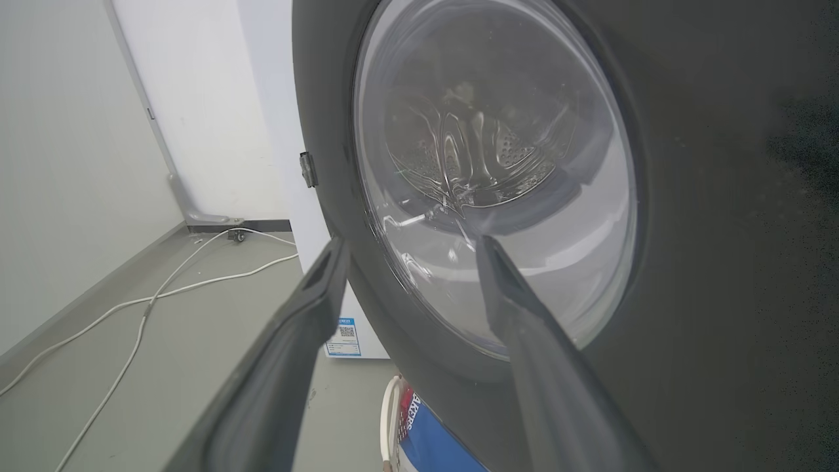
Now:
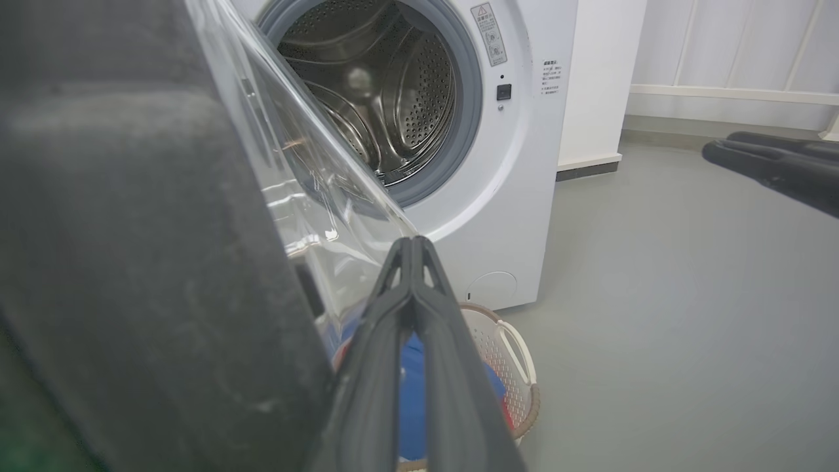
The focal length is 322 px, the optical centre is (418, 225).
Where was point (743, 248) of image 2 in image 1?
out of view
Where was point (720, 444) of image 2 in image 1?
out of view
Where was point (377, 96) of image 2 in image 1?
[480, 112]
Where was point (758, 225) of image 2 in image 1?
out of view
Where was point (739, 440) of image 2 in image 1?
out of view
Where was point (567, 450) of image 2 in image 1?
out of view
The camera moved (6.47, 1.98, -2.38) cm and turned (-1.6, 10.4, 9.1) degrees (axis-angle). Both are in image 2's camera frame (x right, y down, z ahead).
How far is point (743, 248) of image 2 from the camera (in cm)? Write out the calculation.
Match in image 1: out of view, so can't triangulate
Depth: about 84.0 cm
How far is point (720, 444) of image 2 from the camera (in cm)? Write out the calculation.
Match in image 1: out of view, so can't triangulate
Depth: about 47.0 cm
